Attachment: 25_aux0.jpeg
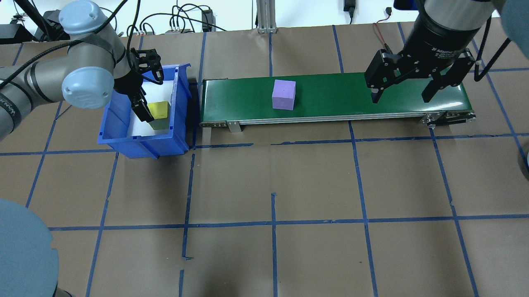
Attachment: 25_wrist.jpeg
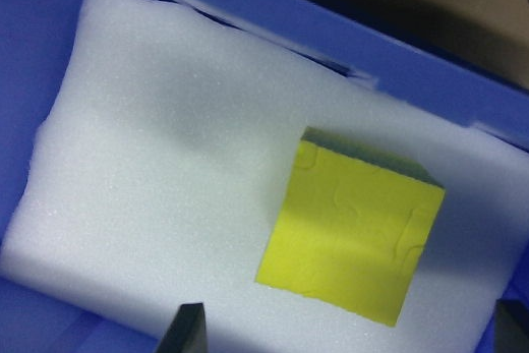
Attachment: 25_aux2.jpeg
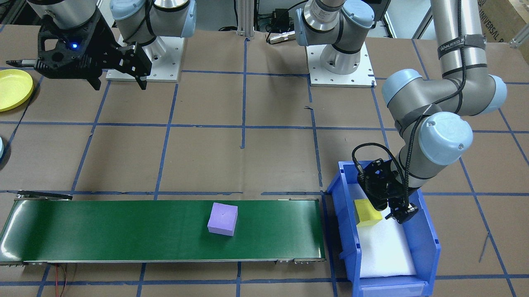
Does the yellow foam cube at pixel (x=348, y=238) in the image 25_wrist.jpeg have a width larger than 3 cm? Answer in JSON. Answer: {"value": true}
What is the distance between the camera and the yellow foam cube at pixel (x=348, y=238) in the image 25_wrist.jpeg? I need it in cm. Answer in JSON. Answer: {"value_cm": 19.1}
